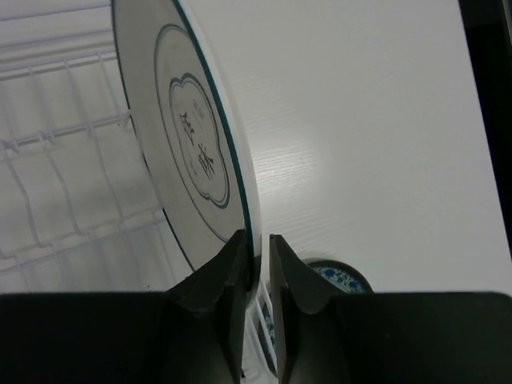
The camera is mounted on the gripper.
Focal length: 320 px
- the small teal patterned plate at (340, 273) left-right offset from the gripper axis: Right 9.8 centimetres.
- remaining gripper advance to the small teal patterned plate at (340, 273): 9.5 centimetres.
